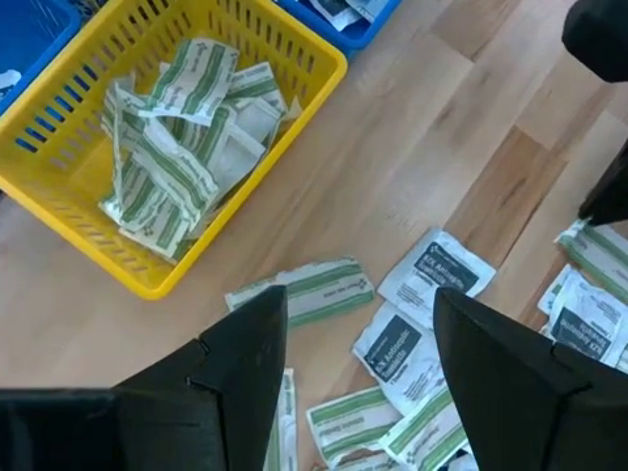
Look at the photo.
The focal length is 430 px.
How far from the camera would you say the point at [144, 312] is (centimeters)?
approximately 24.8 centimeters
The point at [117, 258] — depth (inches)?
approximately 7.9 inches
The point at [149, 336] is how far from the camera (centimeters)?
approximately 24.7 centimeters
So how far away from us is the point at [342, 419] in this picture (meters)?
approximately 0.243 meters
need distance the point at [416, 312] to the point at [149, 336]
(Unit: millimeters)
approximately 157 millimeters
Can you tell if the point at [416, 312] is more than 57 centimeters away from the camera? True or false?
false
